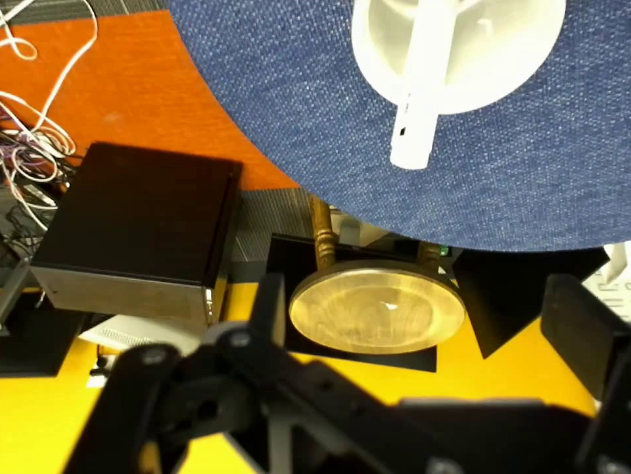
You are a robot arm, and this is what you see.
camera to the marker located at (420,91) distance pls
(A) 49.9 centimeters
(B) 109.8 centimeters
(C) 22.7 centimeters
(C) 22.7 centimeters
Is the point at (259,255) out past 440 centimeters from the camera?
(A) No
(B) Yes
(A) No
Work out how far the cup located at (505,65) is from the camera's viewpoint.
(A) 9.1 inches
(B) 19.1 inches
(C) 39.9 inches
(A) 9.1 inches
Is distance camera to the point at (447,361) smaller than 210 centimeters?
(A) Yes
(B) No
(A) Yes
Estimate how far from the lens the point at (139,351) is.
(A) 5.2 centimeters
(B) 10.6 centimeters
(B) 10.6 centimeters
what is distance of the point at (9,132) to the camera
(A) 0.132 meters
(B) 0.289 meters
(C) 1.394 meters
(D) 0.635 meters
(C) 1.394 meters
